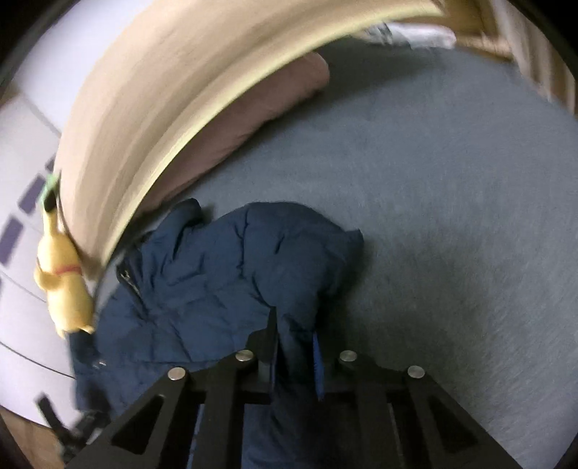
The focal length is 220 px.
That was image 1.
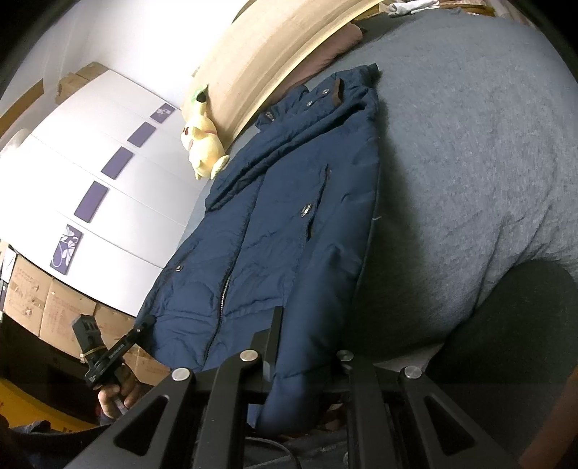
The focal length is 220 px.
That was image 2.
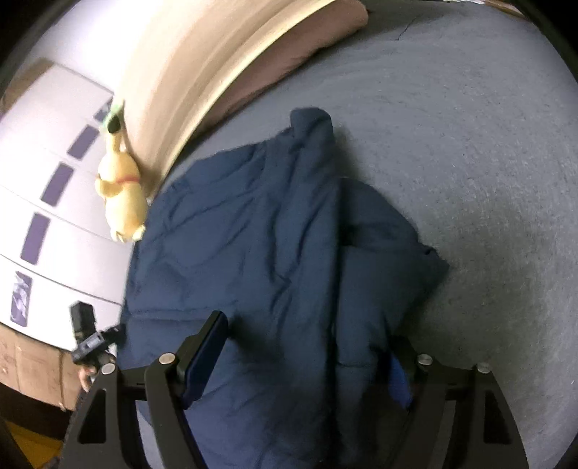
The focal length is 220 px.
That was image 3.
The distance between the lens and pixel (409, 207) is 15.0 cm.
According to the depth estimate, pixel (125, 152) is 46.3 cm from the camera.
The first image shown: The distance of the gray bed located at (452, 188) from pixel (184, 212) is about 27.8 cm.
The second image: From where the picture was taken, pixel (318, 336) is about 7.9 cm away.
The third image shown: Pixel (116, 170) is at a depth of 43.2 cm.
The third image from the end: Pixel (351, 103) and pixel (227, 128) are 19.8 cm apart.
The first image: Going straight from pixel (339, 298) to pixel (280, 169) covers 18.1 cm.
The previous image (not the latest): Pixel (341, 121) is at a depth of 22.7 cm.
